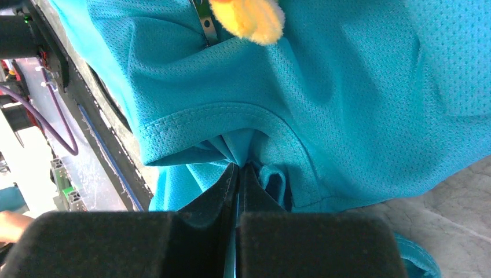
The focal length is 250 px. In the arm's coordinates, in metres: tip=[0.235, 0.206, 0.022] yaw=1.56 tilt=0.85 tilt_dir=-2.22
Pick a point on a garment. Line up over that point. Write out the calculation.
Garment: pixel (347, 87)
Spot straight below the gripper: (247, 165)
Error right in the image: about 0.054 m
Error up in the image: about 0.055 m
Image right, in the arm's axes = (cos(yaw), sin(yaw)) = (cos(1.56), sin(1.56)) = (0.011, 1.000)
Image up, in the arm's axes = (-sin(yaw), cos(yaw)) = (-1.000, 0.011)
Move = error right * image right + error up * image up = 0.054 * (0.011, 1.000) + 0.055 * (-1.000, 0.011) = (-0.054, 0.055) m
Goal = tip + move = (0.235, 0.206) + (-0.054, 0.055) = (0.181, 0.261) m
Distance to move = sqrt((-0.054)^2 + 0.055^2) = 0.077 m
Lined up before moving (within 0.02 m)? 0.077 >= 0.02, so no
